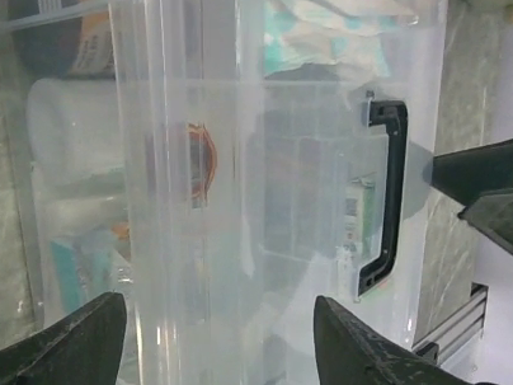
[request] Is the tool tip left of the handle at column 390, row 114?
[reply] Yes.
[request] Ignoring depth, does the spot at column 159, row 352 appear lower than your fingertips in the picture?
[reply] Yes.
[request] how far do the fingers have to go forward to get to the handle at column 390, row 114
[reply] Ignoring sideways offset, the handle at column 390, row 114 is ahead of the fingertips along the approach axis by 105 millimeters.
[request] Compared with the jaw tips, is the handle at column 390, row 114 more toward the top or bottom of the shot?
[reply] The handle at column 390, row 114 is nearer the top of the shot than the jaw tips.
